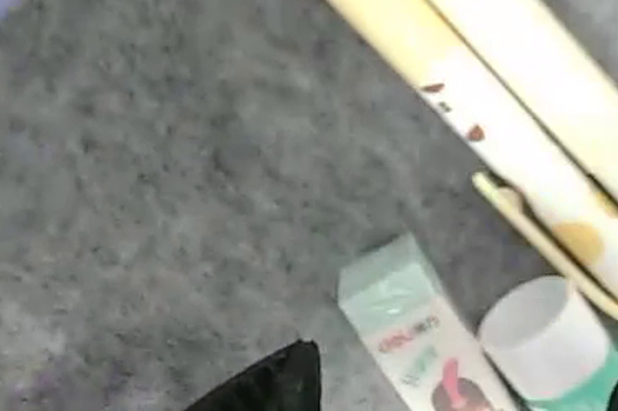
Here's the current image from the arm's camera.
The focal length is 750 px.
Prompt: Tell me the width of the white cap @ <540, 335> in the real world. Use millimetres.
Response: 19

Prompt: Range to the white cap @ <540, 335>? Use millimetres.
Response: 131

